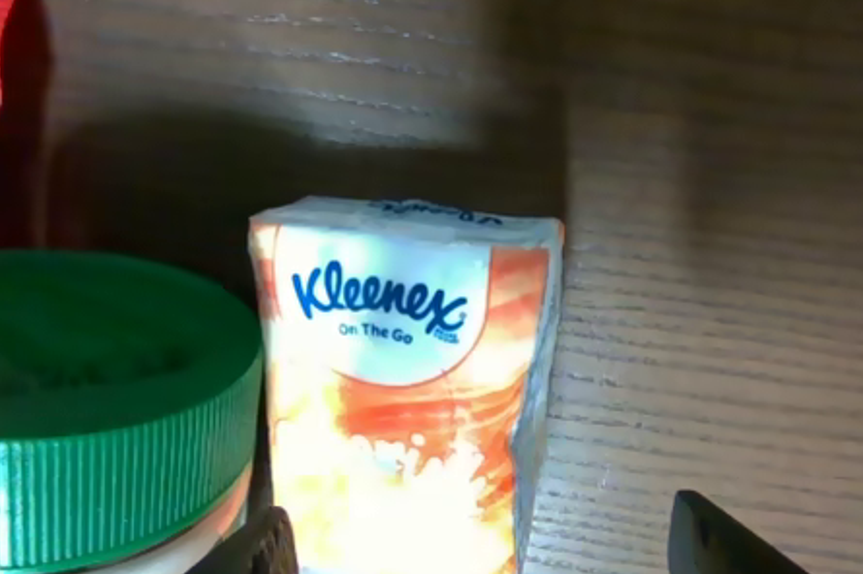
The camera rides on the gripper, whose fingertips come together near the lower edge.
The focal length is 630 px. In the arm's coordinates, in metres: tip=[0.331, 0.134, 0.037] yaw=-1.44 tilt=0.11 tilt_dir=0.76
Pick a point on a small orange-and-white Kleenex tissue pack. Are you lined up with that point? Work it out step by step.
Small orange-and-white Kleenex tissue pack: pixel (406, 396)
Spot straight below the gripper: (473, 492)
Error right in the picture: about -0.012 m
Error up in the picture: about 0.018 m
Picture right, in the arm's axes = (cos(yaw), sin(yaw)) = (cos(-1.44), sin(-1.44)) = (0.130, -0.991)
Picture up, in the arm's axes = (-sin(yaw), cos(yaw)) = (0.991, 0.130)
Move = error right * picture right + error up * picture up = -0.012 * (0.130, -0.991) + 0.018 * (0.991, 0.130) = (0.016, 0.014) m
Target = tip + move = (0.331, 0.134) + (0.016, 0.014) = (0.347, 0.148) m
Distance to move = sqrt(0.016^2 + 0.014^2) = 0.021 m
Lined up (within 0.02 m)? 0.021 >= 0.02, so no
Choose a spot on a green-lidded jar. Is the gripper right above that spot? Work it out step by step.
Green-lidded jar: pixel (37, 435)
Spot straight below the gripper: (473, 492)
Error right in the picture: about -0.056 m
Error up in the picture: about 0.024 m
Picture right, in the arm's axes = (cos(yaw), sin(yaw)) = (cos(-1.44), sin(-1.44)) = (0.130, -0.991)
Picture up, in the arm's axes = (-sin(yaw), cos(yaw)) = (0.991, 0.130)
Move = error right * picture right + error up * picture up = -0.056 * (0.130, -0.991) + 0.024 * (0.991, 0.130) = (0.017, 0.059) m
Target = tip + move = (0.331, 0.134) + (0.017, 0.059) = (0.348, 0.193) m
Distance to move = sqrt(0.017^2 + 0.059^2) = 0.061 m
Lined up (within 0.02 m)? 0.061 >= 0.02, so no
